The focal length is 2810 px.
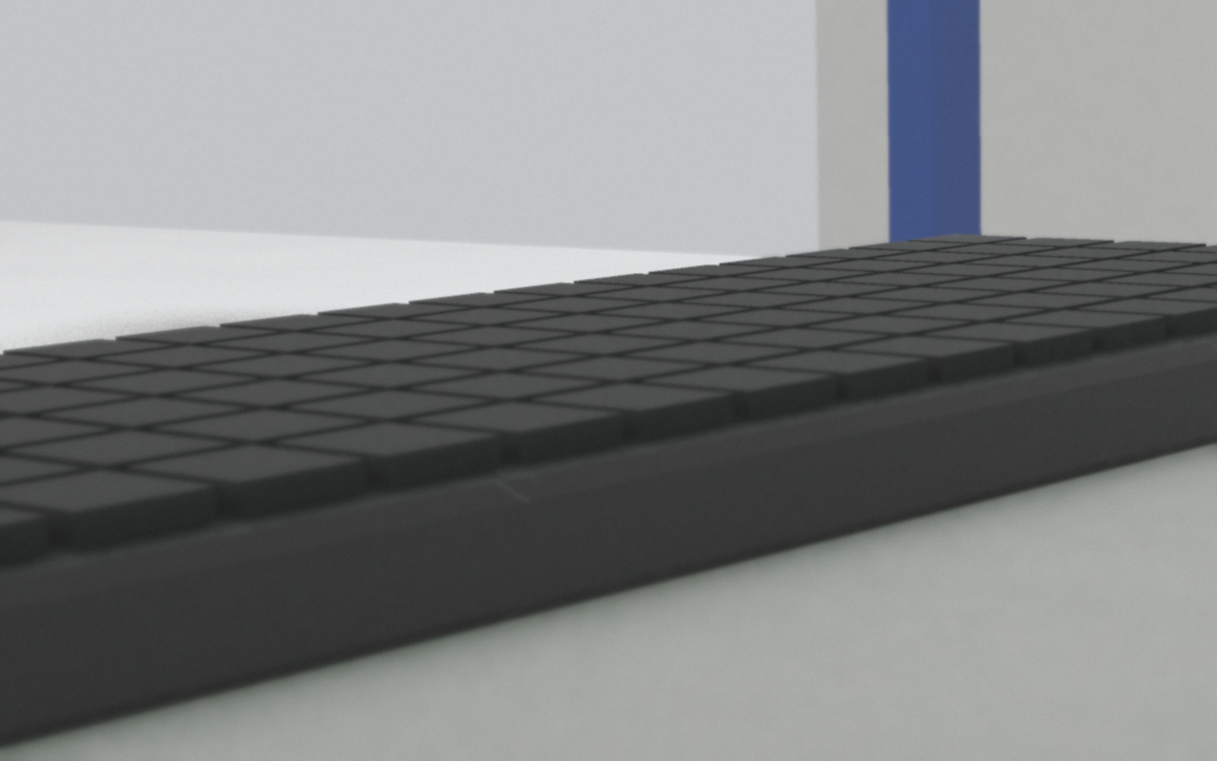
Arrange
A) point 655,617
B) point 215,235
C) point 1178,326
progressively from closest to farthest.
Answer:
point 655,617, point 1178,326, point 215,235

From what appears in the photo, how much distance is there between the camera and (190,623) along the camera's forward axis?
0.242 m

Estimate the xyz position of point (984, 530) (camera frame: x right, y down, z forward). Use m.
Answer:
(0.043, 0.017, 0.320)

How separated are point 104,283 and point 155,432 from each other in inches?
15.08

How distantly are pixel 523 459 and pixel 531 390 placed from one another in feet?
0.107

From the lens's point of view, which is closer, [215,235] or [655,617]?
[655,617]

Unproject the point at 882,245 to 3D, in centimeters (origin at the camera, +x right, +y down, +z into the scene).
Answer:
(5.0, -2.5, 51.6)

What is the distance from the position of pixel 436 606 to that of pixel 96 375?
0.305 ft

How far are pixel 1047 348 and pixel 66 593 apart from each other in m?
0.166

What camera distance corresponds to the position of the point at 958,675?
249 mm

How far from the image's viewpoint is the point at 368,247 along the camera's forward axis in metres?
0.766

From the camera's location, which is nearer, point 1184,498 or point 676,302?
point 1184,498

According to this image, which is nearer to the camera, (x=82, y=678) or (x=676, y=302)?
(x=82, y=678)

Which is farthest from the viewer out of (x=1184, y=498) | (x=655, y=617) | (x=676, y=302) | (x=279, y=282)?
(x=279, y=282)

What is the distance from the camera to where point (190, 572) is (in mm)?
242

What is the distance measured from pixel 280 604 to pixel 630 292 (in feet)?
0.627

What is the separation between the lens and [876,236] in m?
4.963

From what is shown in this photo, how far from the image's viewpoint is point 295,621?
0.252 meters

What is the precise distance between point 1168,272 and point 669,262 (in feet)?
0.847

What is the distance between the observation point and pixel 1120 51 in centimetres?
436.0

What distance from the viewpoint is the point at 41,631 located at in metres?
0.230

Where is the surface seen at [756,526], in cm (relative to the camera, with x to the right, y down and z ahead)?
(1.6, 1.6, 30.2)

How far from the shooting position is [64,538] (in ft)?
0.805
